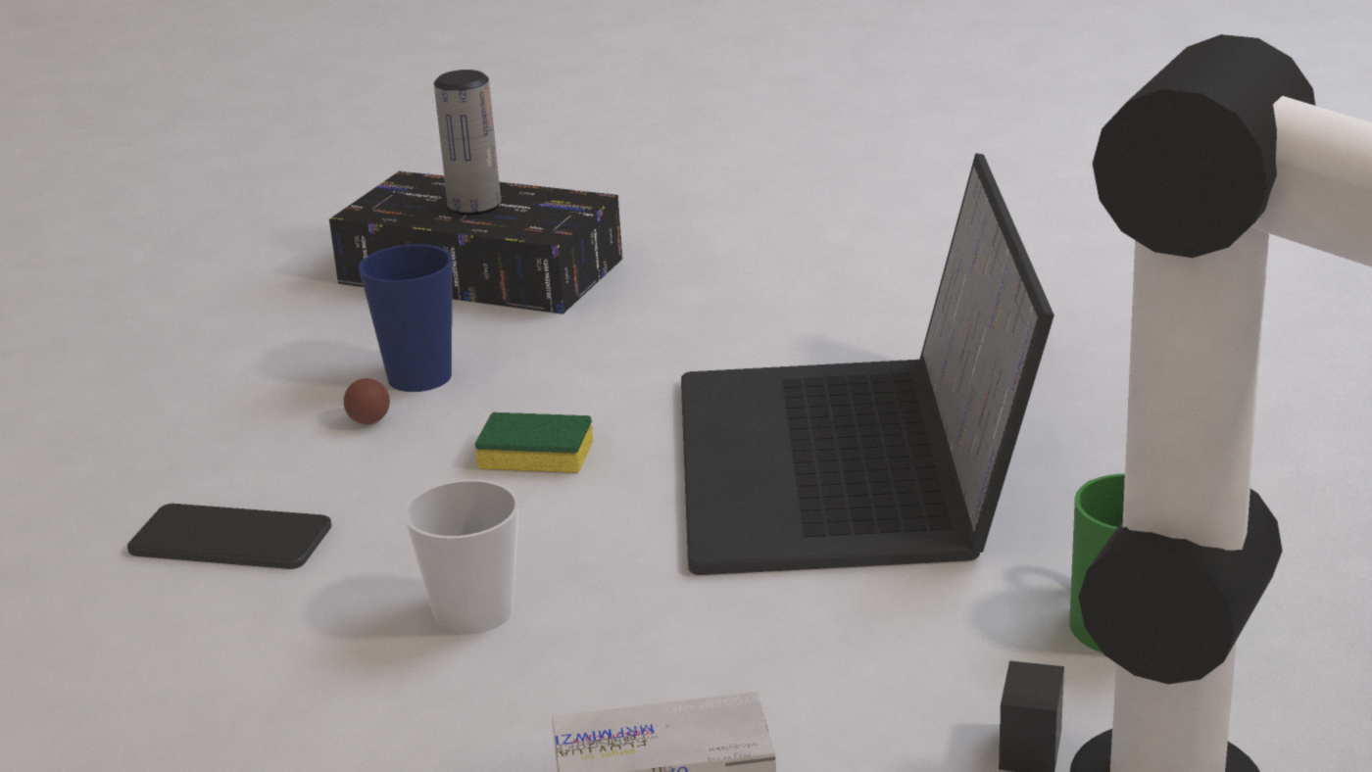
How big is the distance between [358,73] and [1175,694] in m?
1.746

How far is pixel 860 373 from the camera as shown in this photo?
1735 mm

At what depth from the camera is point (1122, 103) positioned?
2359 mm

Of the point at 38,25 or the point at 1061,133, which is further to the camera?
the point at 38,25

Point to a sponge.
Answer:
(534, 442)

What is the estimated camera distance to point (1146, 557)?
107.8 centimetres

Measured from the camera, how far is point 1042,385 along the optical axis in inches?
67.88

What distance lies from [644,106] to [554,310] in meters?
0.600

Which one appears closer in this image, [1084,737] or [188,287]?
[1084,737]

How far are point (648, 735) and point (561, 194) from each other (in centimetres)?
90.8

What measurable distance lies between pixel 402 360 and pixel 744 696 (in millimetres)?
650

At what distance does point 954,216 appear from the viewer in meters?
2.075

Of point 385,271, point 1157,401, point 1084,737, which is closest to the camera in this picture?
point 1157,401

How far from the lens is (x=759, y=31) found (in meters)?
2.687

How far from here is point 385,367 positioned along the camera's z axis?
1.779 metres

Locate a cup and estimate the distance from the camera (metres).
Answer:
[412, 313], 1.730 metres

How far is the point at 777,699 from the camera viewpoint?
4.385ft

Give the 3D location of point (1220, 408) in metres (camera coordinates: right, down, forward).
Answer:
(0.280, 0.012, 1.043)

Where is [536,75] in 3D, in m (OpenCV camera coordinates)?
(-0.192, -0.399, 2.566)
